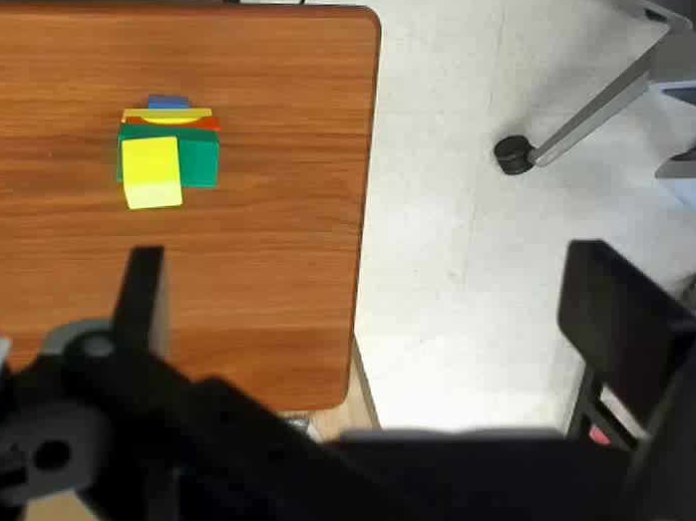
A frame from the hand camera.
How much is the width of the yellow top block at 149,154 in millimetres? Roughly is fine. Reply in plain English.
A gripper closing on the yellow top block at 149,154 needs an opening of about 28 millimeters.
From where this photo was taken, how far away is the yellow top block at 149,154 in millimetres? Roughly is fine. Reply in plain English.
The yellow top block at 149,154 sits 374 millimeters from the camera.
